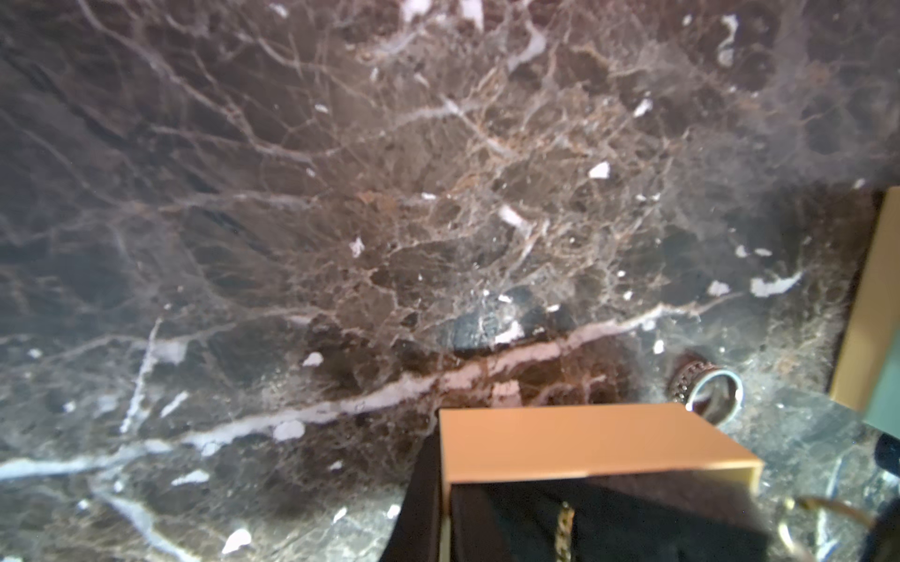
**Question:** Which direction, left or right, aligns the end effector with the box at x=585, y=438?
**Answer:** right

